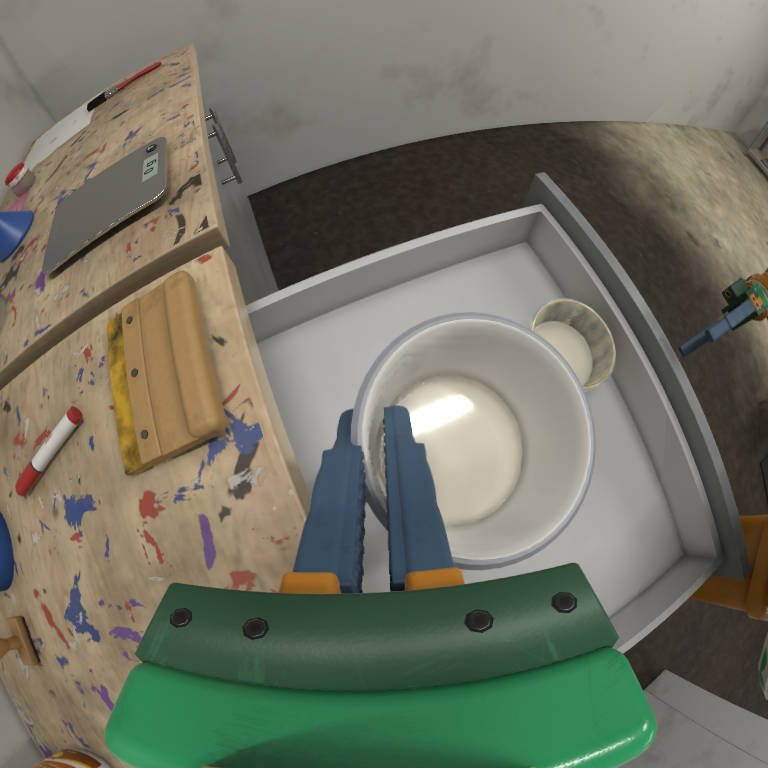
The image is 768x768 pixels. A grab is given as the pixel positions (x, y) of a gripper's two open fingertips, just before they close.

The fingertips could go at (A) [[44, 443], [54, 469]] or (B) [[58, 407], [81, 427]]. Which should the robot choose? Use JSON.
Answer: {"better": "A", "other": "off_balance"}

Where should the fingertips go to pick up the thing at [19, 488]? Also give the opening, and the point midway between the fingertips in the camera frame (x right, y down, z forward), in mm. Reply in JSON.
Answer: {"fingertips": [[41, 434], [56, 481]], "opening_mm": 60, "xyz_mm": [-349, 76, 254]}

